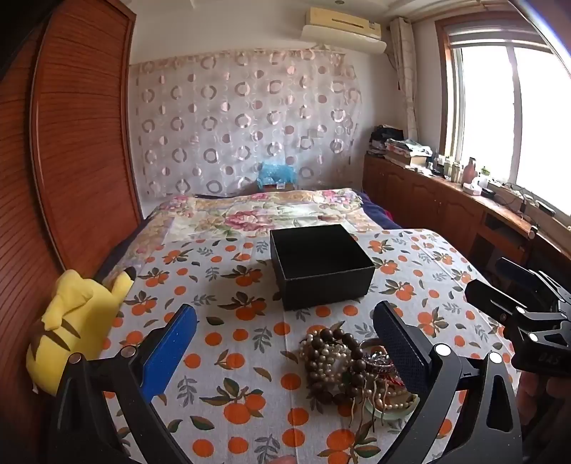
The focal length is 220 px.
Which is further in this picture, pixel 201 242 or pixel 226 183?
pixel 226 183

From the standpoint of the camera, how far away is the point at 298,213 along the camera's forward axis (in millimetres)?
1280

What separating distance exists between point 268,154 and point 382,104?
4.555 feet

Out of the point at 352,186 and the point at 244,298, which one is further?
the point at 352,186

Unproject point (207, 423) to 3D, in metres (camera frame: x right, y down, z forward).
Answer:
(-0.076, 0.177, 0.150)

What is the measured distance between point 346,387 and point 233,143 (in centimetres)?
211.9

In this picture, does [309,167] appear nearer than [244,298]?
No

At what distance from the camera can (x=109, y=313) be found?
0.450m

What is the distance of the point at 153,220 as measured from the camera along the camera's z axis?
111.6 centimetres

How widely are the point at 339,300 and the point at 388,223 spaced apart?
1.053m

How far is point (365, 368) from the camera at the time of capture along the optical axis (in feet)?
0.609

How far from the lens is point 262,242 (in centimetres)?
43.4

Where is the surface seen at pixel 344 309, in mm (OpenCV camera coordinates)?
(83, 92, 289)

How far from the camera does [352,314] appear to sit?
279mm

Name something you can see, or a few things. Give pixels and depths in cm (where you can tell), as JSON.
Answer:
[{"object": "wooden wardrobe", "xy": [71, 150]}, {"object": "cluttered wooden cabinet", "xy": [446, 193], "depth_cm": 118.9}, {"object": "open empty black box", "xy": [321, 266], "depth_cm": 35.8}, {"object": "floral bedspread", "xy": [257, 211], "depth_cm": 132.5}, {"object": "yellow plush toy", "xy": [77, 321]}]

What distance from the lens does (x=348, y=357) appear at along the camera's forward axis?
0.216 metres

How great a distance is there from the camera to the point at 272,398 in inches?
7.16

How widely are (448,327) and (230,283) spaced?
0.345 metres
